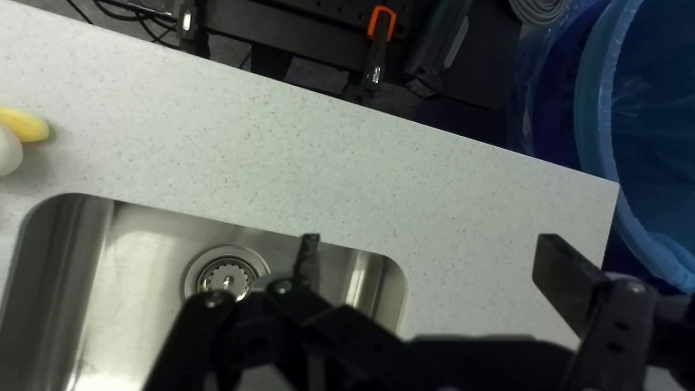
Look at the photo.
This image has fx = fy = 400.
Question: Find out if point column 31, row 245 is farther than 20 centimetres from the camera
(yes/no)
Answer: Yes.

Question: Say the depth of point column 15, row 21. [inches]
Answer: 13.8 inches.

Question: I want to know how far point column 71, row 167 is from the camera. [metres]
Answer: 0.365 metres.

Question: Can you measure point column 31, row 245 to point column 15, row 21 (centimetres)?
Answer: 21.0 centimetres.

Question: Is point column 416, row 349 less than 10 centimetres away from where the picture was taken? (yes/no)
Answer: Yes.

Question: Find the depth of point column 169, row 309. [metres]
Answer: 0.539 metres.

